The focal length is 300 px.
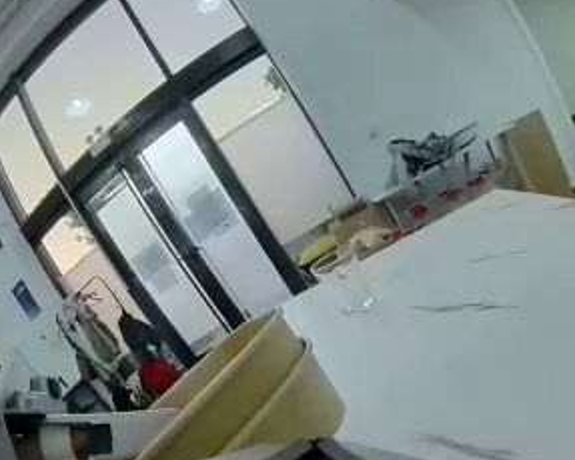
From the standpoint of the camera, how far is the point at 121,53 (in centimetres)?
308.8

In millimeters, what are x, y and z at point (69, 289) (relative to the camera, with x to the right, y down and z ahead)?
(-2813, 631, 3453)

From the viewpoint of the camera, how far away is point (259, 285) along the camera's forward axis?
10.384 ft

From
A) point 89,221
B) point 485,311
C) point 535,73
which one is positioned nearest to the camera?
point 485,311

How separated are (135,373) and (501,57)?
5.216m

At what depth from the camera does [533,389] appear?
15.8 cm

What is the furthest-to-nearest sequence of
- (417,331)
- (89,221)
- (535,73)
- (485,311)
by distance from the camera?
(89,221)
(535,73)
(417,331)
(485,311)

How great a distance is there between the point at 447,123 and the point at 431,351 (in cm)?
286.6

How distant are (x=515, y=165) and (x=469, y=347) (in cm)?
229.9

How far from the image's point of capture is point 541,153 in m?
2.348

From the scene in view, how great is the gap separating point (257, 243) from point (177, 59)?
2.109m

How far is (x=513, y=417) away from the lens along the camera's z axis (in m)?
0.149

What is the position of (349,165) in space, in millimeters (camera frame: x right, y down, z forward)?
(555, -603, 2766)

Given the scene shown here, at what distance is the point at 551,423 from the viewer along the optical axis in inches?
4.93

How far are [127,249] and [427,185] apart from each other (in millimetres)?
3113

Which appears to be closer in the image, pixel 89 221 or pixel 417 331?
pixel 417 331

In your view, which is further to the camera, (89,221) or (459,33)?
(89,221)

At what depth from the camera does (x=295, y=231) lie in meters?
3.076

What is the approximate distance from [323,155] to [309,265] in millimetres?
1093

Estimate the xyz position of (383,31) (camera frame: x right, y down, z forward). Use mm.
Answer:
(822, -1863, 2568)

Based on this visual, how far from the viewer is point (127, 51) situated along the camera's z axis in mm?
3078

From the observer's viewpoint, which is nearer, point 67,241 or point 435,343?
point 435,343

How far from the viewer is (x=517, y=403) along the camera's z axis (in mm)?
157
